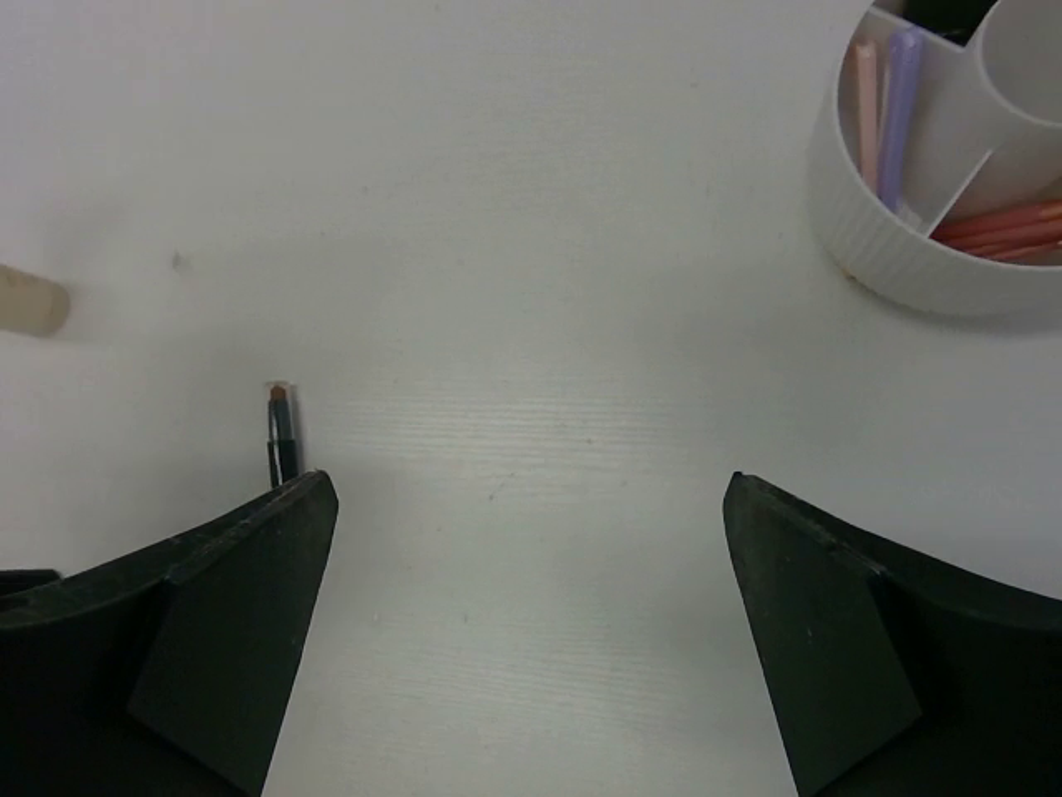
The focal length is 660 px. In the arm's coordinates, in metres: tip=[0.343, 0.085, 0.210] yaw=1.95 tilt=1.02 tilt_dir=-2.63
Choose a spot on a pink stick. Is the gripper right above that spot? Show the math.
Pink stick: pixel (863, 100)
Where the gripper would land: (614, 490)
Gap right in the image ≈ 0.118 m
Gap up in the image ≈ 0.163 m
Image right, in the arm's axes = (cos(yaw), sin(yaw)) = (cos(1.95), sin(1.95)) = (-0.370, 0.929)
Image up, in the arm's axes = (-sin(yaw), cos(yaw)) = (-0.929, -0.370)
Move = gap right * image right + gap up * image up = 0.118 * (-0.370, 0.929) + 0.163 * (-0.929, -0.370) = (-0.195, 0.049) m
Goal = tip + move = (0.343, 0.085) + (-0.195, 0.049) = (0.148, 0.134) m
Length of the move = sqrt((-0.195)^2 + 0.049^2) = 0.201 m
Lined up (within 0.02 m)? 0.201 >= 0.02, so no
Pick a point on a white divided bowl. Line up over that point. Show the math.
White divided bowl: pixel (896, 249)
Where the gripper would land: (614, 490)
Gap right in the image ≈ 0.126 m
Gap up in the image ≈ 0.097 m
Image right, in the arm's axes = (cos(yaw), sin(yaw)) = (cos(1.95), sin(1.95)) = (-0.370, 0.929)
Image up, in the arm's axes = (-sin(yaw), cos(yaw)) = (-0.929, -0.370)
Move = gap right * image right + gap up * image up = 0.126 * (-0.370, 0.929) + 0.097 * (-0.929, -0.370) = (-0.137, 0.081) m
Goal = tip + move = (0.343, 0.085) + (-0.137, 0.081) = (0.206, 0.166) m
Length of the move = sqrt((-0.137)^2 + 0.081^2) = 0.159 m
Lined up before moving (within 0.02 m)? 0.159 >= 0.02, so no
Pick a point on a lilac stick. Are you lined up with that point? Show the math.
Lilac stick: pixel (901, 100)
Where the gripper would land: (614, 490)
Gap right in the image ≈ 0.131 m
Gap up in the image ≈ 0.159 m
Image right, in the arm's axes = (cos(yaw), sin(yaw)) = (cos(1.95), sin(1.95)) = (-0.370, 0.929)
Image up, in the arm's axes = (-sin(yaw), cos(yaw)) = (-0.929, -0.370)
Move = gap right * image right + gap up * image up = 0.131 * (-0.370, 0.929) + 0.159 * (-0.929, -0.370) = (-0.196, 0.063) m
Goal = tip + move = (0.343, 0.085) + (-0.196, 0.063) = (0.147, 0.148) m
Length of the move = sqrt((-0.196)^2 + 0.063^2) = 0.206 m
Lined up (within 0.02 m)? 0.206 >= 0.02, so no
